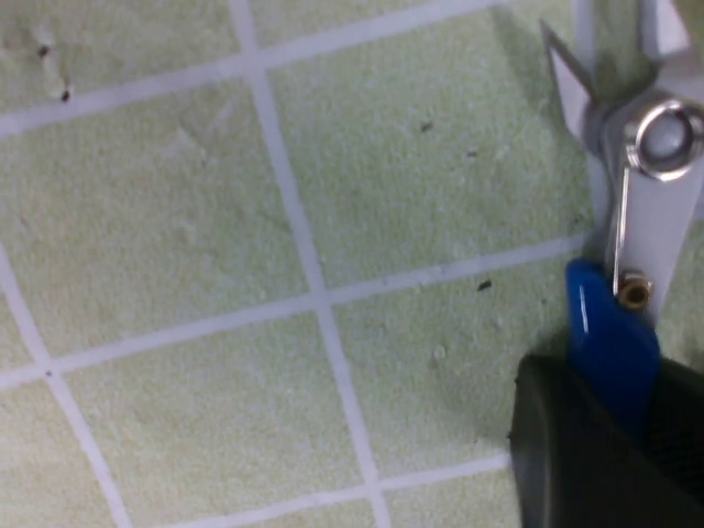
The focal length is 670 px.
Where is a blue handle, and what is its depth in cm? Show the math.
Position in the image: (611, 331)
Edge pixels: (577, 369), (643, 316)
Apparent size = √((643 - 577)² + (369 - 316)²) = 85 px
Actual size ≈ 1.3 cm
Depth = focal length · actual size / apparent size = 670 · 1.3 / 85 = 10.2 cm
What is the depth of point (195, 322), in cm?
11.5
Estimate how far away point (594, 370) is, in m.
0.107
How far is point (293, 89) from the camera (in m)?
0.102
